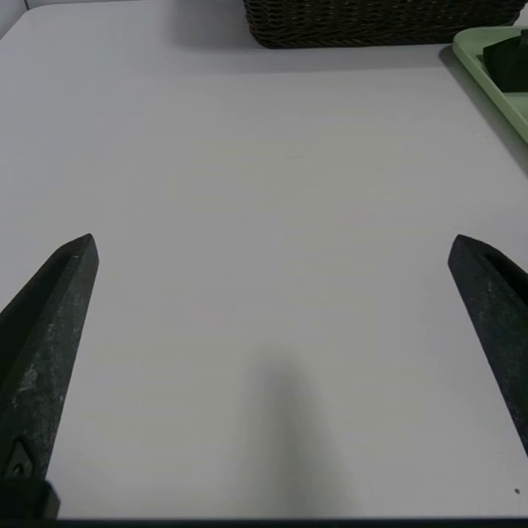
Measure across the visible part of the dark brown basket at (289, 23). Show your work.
Physical size: about 23.0 cm
Edges: (248, 23), (510, 23)
Size in pixels = 510 - 248 = 262 px
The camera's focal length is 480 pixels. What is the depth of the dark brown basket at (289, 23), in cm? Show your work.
Depth = focal length * physical size / size in pixels = 480 * 23.0 / 262 = 42.1 cm
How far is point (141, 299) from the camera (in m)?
0.236
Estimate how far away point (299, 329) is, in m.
0.218
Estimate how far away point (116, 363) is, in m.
0.211
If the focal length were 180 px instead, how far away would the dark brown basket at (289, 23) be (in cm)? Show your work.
Depth = focal length * physical size / size in pixels = 180 * 23.0 / 262 = 15.8 cm
